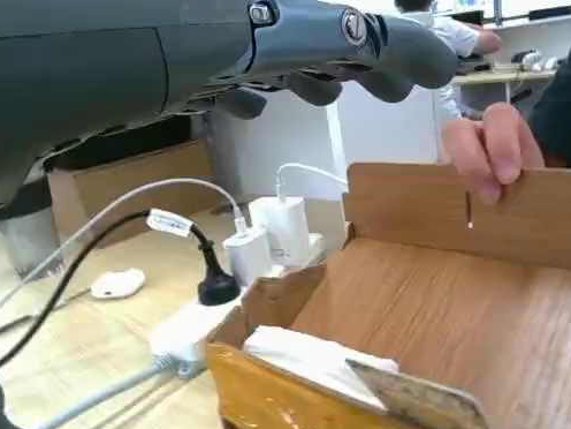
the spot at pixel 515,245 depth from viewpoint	0.29 m
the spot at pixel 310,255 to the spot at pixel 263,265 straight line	0.06 m
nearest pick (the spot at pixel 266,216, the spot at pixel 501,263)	the spot at pixel 501,263
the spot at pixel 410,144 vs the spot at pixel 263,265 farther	the spot at pixel 410,144
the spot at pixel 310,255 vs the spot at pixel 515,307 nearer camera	the spot at pixel 515,307
